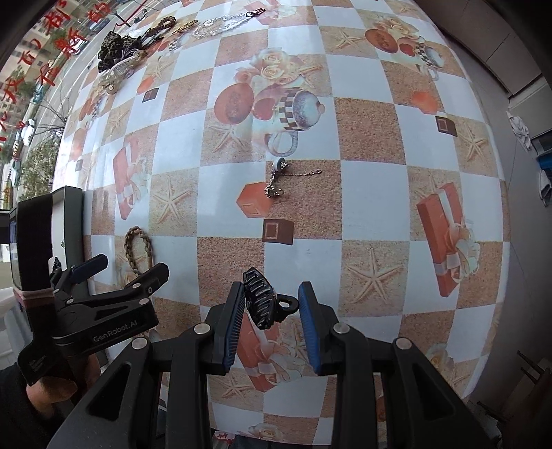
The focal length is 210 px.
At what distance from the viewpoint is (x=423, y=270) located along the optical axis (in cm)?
15.3

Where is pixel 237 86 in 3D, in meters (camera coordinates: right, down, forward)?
(-0.035, -0.159, 0.184)

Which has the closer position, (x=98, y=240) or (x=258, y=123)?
(x=258, y=123)

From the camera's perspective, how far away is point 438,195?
148 mm

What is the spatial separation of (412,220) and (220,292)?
0.186 m

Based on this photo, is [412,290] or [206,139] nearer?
[412,290]

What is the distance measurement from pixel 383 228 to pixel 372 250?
0.021 meters

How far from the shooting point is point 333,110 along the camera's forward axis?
0.546ft

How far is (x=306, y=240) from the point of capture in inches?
6.88

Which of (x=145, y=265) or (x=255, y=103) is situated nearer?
(x=255, y=103)

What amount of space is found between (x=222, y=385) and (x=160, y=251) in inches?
6.52

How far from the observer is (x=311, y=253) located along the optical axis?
0.571 ft

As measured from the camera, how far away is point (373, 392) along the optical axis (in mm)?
44

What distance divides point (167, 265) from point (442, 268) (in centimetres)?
27.2

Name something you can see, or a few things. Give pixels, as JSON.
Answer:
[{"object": "small silver chain charm", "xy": [272, 189]}, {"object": "leopard scrunchie", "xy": [114, 48]}]

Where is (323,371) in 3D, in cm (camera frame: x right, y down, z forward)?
(2.0, 5.0, 6.5)

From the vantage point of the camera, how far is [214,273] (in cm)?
19.1

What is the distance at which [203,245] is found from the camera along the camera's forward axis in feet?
0.631
